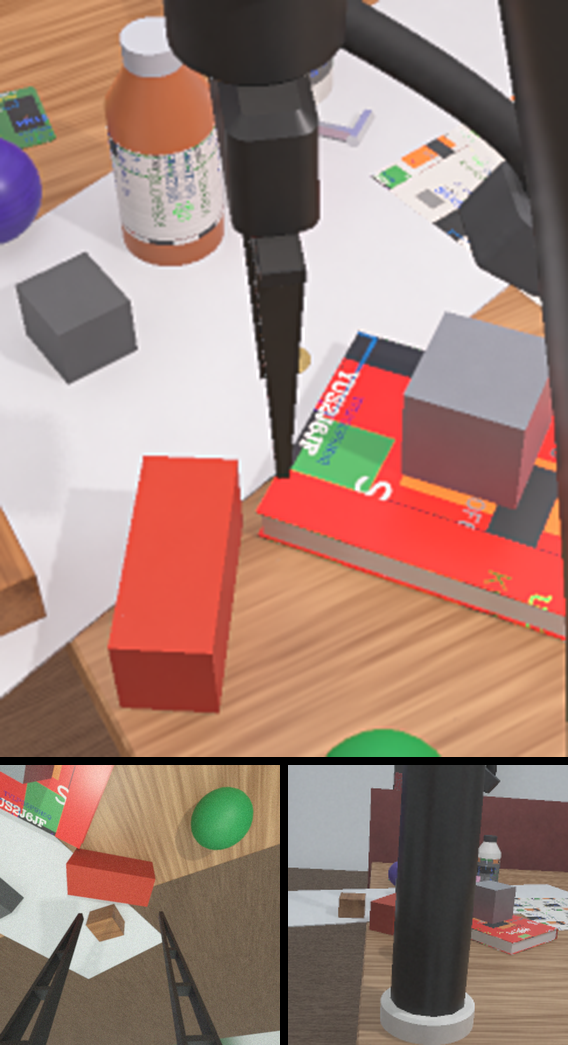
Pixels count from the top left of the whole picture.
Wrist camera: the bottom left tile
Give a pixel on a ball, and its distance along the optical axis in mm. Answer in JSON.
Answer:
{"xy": [222, 818], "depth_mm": 154}

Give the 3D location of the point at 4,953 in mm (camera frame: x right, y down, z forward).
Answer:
(-1266, 452, 1663)

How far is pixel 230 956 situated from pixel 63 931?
6.058 feet

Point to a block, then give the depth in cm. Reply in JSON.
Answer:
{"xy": [109, 877], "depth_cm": 19.7}

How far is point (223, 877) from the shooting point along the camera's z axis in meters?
1.20

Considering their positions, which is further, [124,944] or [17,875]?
[124,944]

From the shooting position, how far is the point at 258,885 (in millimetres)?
1243

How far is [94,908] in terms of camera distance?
0.924 feet

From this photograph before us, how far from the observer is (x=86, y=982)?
2.02m

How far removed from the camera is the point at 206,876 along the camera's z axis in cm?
118.9

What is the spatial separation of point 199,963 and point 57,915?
180.7 centimetres

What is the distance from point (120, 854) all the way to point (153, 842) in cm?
4.5

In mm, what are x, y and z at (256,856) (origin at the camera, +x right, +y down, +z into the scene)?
(729, -301, 1109)

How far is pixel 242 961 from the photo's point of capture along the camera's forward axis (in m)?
1.83

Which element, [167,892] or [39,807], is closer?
[39,807]

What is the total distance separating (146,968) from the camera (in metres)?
1.87

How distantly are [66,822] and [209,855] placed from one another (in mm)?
175

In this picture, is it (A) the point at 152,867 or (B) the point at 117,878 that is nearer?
(B) the point at 117,878

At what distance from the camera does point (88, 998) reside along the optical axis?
89.51 inches
